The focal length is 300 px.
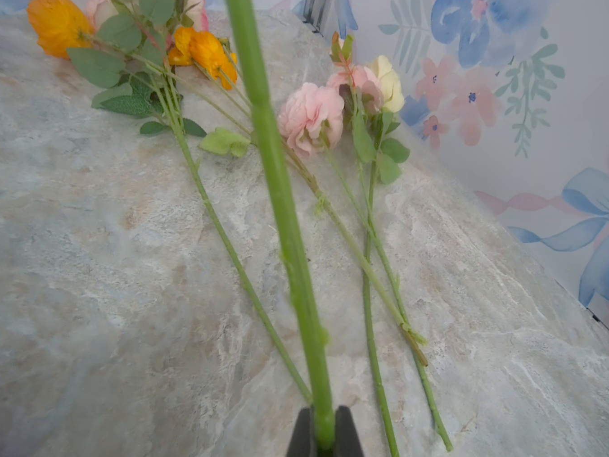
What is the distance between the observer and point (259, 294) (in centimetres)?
25.3

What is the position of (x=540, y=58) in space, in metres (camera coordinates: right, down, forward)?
(0.289, -0.193, 0.367)

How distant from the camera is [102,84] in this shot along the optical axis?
336 millimetres

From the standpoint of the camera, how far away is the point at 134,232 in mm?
257

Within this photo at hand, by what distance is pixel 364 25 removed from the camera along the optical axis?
21.47 inches

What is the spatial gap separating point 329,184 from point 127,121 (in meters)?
0.21

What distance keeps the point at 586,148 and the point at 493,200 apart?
12.7 cm

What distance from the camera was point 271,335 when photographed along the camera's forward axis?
0.24 m

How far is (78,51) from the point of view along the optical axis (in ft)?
1.05

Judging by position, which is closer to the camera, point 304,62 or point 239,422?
point 239,422

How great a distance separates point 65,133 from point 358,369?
32.5cm

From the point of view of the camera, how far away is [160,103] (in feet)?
1.10

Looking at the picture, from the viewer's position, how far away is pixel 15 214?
24.1 centimetres

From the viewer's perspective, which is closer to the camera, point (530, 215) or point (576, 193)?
point (576, 193)

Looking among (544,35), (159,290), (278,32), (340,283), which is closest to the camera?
(159,290)

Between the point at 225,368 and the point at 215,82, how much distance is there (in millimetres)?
314

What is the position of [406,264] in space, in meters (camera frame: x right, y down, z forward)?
(0.108, 0.036, 0.310)
